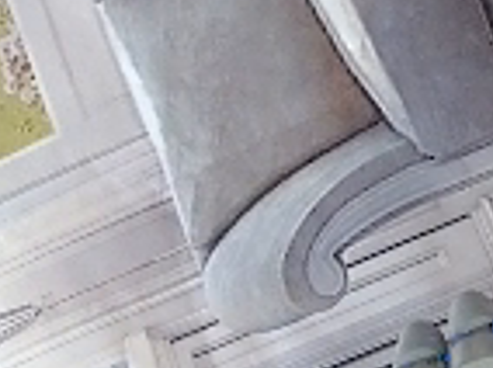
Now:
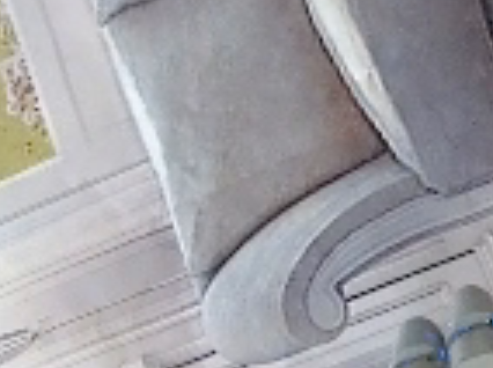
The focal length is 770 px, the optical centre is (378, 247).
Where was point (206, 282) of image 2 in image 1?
[207, 254]
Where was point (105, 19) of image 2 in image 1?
out of view
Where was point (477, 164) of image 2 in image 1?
[471, 130]
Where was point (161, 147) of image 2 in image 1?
[158, 122]
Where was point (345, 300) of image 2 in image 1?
[344, 267]
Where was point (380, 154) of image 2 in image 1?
[375, 123]
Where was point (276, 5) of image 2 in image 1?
out of view
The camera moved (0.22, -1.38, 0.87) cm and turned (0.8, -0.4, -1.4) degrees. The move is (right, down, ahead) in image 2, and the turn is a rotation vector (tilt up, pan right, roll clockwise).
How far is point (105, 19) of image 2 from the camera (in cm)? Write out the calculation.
Same point in image 1: out of view, so can't triangulate
Depth: about 55.4 cm
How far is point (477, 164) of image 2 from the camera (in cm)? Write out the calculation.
Same point in image 1: (471, 130)
Lens distortion: small, but non-square pixels can throw off triangulation
Depth: about 52.9 cm
